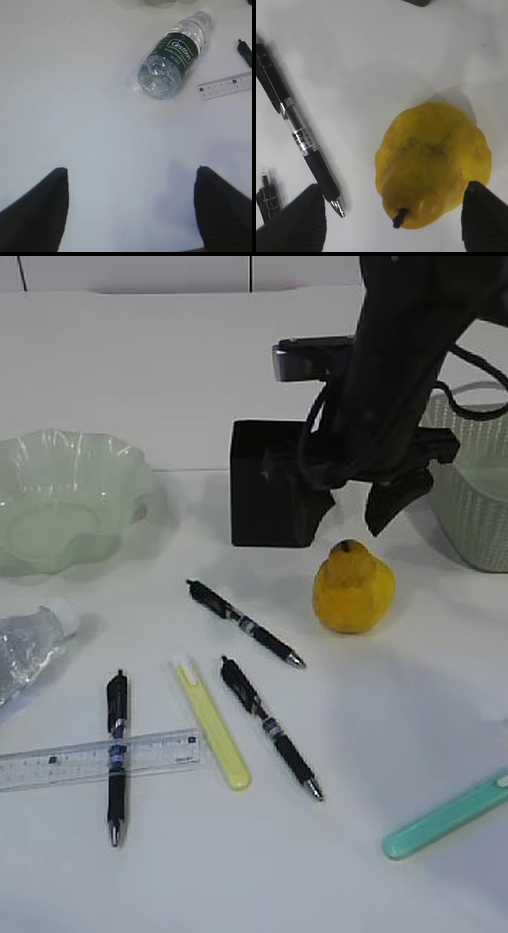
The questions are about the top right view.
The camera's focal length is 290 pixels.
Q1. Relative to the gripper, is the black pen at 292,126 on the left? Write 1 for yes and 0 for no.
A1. 1

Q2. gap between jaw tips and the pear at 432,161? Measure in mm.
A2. 36 mm

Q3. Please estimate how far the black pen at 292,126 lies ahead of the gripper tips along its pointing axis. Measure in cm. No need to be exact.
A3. 10 cm

